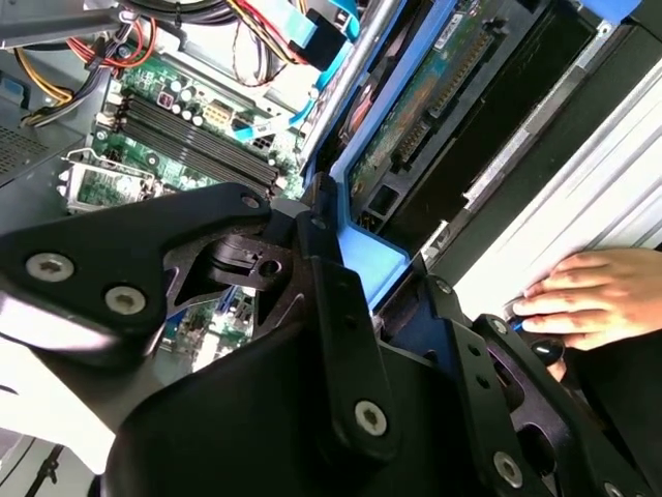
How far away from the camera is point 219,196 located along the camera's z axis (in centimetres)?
10.5

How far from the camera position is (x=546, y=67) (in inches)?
4.45

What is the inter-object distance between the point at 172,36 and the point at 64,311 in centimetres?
30.6

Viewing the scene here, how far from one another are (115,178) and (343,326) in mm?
348

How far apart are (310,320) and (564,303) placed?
0.39m

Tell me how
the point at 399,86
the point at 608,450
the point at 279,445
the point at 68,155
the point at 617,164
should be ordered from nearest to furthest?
the point at 279,445, the point at 608,450, the point at 399,86, the point at 68,155, the point at 617,164

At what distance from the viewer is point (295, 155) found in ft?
1.14

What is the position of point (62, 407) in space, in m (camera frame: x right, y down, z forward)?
(-0.042, 0.025, 0.063)

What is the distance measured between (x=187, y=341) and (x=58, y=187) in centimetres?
19.1

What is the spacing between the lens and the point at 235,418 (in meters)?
0.06

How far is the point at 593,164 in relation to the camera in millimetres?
364

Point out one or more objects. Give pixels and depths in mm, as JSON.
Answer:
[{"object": "blue rail", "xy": [364, 263], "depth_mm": 136}]

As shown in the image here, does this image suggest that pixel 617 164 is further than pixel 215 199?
Yes

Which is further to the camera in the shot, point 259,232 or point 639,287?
point 639,287

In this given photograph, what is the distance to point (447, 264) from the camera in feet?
0.70

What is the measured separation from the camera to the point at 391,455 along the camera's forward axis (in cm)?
6.1

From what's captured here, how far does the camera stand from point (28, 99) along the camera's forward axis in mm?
333

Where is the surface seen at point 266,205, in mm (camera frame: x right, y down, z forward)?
(-18, -11, 115)
